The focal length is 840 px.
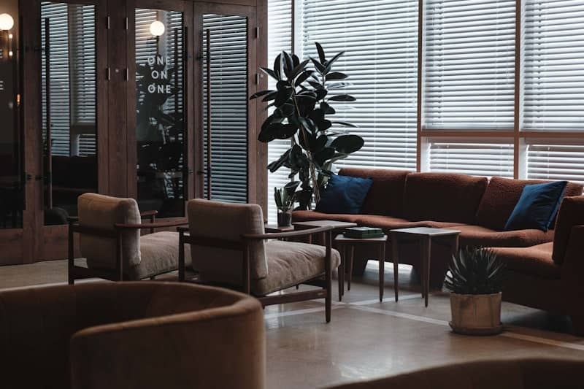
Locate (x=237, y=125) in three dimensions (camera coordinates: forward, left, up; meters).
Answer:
(9.78, 0.63, 0.81)

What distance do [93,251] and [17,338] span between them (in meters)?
3.04

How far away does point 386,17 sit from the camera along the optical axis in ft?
29.6

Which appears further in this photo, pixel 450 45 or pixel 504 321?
pixel 450 45

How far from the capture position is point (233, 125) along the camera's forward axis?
977cm

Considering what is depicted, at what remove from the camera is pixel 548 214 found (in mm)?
6746

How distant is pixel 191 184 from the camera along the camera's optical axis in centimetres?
952

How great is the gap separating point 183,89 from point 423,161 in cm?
279

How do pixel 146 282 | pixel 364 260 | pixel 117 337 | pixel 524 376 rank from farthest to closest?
pixel 364 260 > pixel 146 282 > pixel 117 337 > pixel 524 376

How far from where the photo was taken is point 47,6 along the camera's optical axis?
8.50 m

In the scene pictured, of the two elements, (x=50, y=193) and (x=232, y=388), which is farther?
(x=50, y=193)

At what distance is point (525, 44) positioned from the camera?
25.5ft

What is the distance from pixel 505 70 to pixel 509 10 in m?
0.55

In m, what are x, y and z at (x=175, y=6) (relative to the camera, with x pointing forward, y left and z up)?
(9.29, 1.28, 2.07)

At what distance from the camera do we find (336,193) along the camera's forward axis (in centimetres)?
838

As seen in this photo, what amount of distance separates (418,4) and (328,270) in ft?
12.7

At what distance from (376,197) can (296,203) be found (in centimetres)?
212

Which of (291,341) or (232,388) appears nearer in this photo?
(232,388)

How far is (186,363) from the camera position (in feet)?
8.14

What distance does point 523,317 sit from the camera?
239 inches

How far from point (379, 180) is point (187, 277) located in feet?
9.55

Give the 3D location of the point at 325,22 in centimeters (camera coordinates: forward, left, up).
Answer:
(972, -39, 199)

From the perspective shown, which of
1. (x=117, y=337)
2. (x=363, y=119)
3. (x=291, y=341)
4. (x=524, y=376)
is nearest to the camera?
(x=524, y=376)
